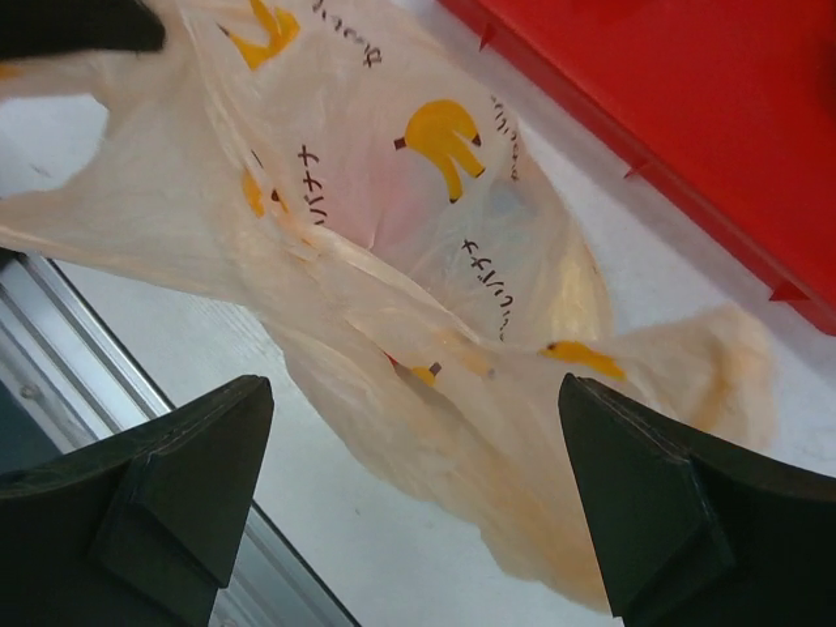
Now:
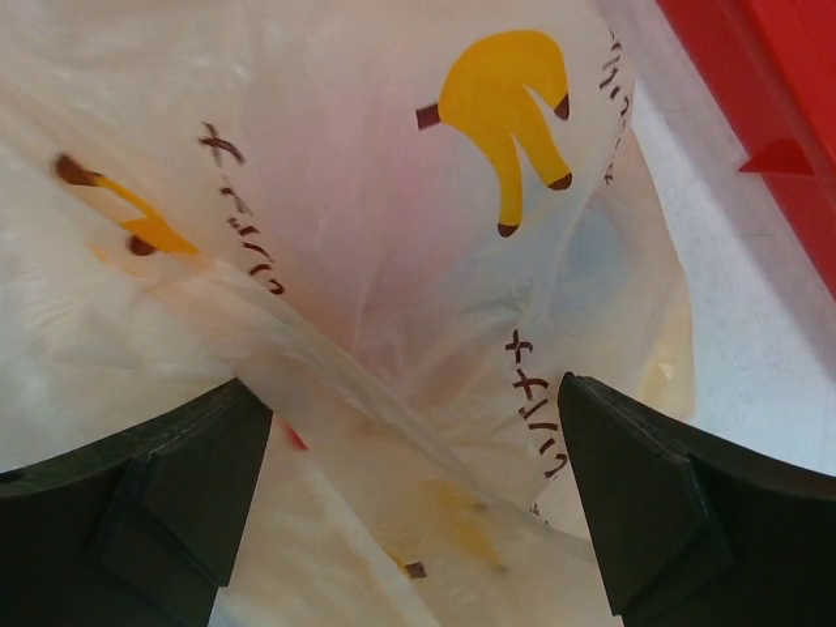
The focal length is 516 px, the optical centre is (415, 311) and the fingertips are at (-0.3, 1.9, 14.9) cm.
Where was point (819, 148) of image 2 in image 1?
[657, 157]
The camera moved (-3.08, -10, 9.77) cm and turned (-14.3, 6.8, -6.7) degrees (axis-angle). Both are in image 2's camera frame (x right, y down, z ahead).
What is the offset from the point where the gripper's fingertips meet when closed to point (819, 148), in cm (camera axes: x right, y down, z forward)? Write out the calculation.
Match in image 1: (657, 157)
Lens distortion: small
Corrected for the turn = (657, 157) rotated by (14.3, -6.8, 6.7) degrees = (631, 44)
Shift in x = 631 - 819 = -188 px
Pixels from centre = 631 - 415 = 216 px
Depth = (focal length * move right - pixels from centre * move ahead) / shift = (516 * (-3.08) - 216 * 9.77) / (-188) = (-1589.28 - 2110.32) / (-188) = -3699.6 / (-188) = 19.7 cm
Right of the camera: about 15.7 cm
Down from the camera: about -6.3 cm
Offset = (right, down, depth) - fingertips = (15.7, -6.3, 19.7) - (-0.3, 1.9, 14.9) = (16.0, -8.2, 4.8) cm
Would closing now pinch that exact spot? no
